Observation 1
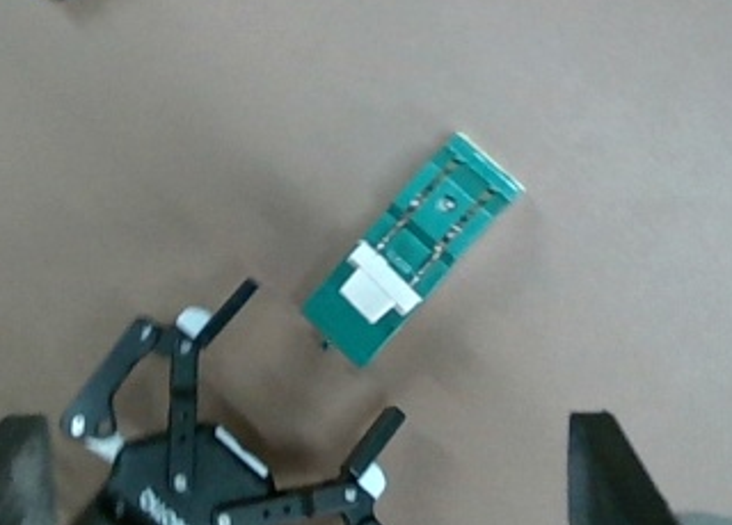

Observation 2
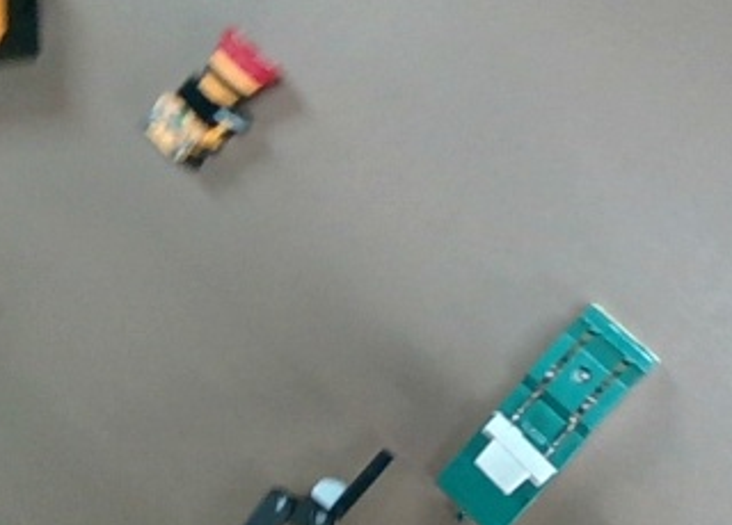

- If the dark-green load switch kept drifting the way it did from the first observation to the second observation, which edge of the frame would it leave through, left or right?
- Right.
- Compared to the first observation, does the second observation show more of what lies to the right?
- No.
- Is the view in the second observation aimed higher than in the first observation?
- Yes.
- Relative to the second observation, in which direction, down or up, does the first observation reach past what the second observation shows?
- Down.
